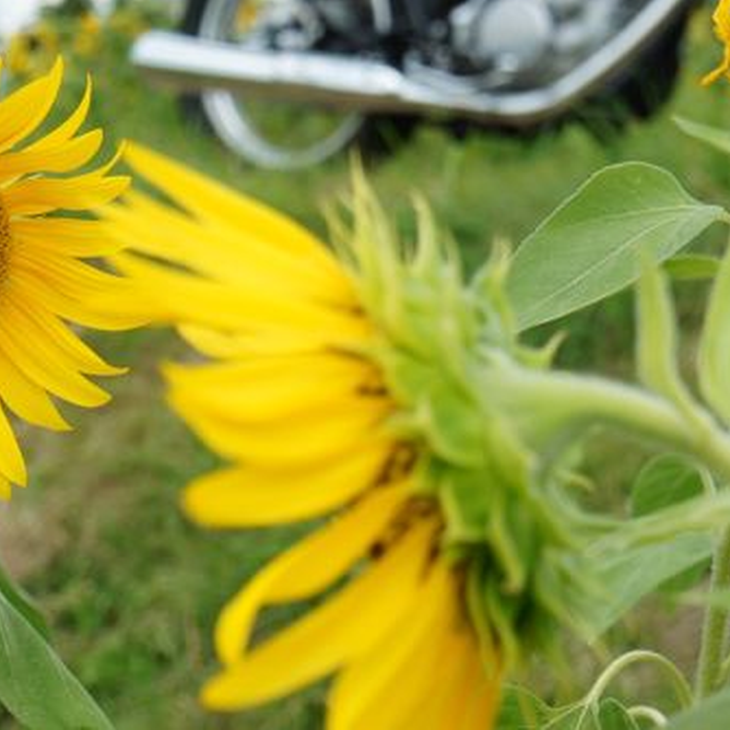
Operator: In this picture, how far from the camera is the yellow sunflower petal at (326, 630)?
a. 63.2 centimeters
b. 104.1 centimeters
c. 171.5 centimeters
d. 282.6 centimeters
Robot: a. 63.2 centimeters
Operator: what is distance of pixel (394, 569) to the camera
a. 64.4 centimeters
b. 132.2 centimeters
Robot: a. 64.4 centimeters
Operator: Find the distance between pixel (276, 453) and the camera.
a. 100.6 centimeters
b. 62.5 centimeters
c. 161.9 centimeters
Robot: b. 62.5 centimeters
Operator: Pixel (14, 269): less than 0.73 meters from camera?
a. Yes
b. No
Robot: b. No
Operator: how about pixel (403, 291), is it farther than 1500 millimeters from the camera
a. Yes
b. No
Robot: b. No
